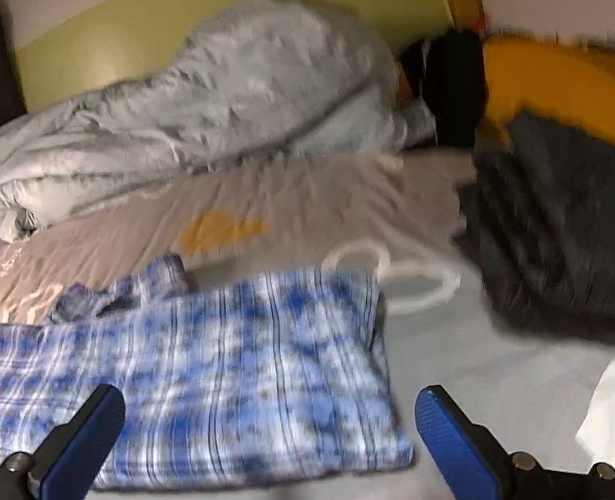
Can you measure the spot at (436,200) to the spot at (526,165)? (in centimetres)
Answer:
23.4 centimetres
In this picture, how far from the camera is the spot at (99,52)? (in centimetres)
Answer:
79.1 centimetres
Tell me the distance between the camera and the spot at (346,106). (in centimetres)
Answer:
62.1 centimetres
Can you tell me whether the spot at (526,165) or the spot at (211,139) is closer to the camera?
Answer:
the spot at (526,165)
